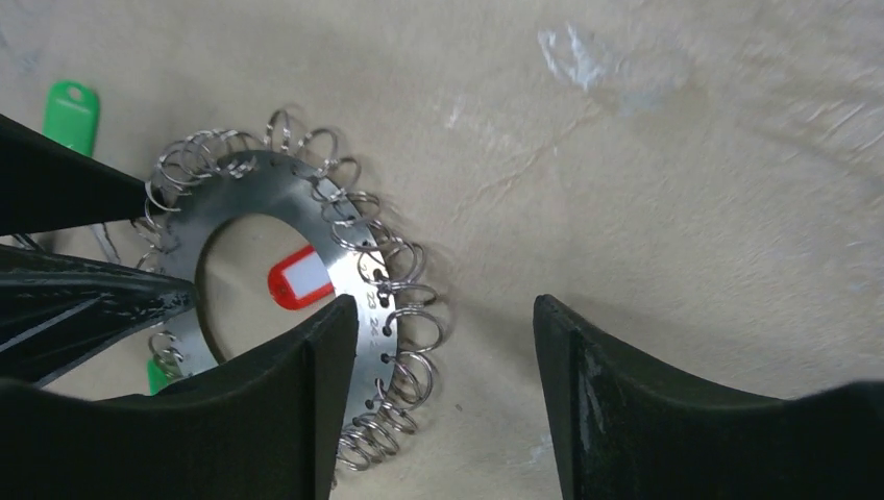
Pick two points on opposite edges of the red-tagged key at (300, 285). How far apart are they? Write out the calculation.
True size ≈ 2.2 cm
Endpoints: (286, 258), (310, 303)
Size in the image = √((310 - 286)² + (303 - 258)²) = 51 px
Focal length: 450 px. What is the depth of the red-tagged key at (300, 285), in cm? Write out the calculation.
Distance = focal length × true size / size in the image = 450 × 2.2 / 51 = 19.4 cm
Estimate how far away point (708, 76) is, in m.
0.129
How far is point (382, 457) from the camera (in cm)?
19.5
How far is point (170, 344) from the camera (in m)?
0.235
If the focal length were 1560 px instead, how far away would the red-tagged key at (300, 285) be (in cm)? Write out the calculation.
Distance = focal length × true size / size in the image = 1560 × 2.2 / 51 = 67.3 cm
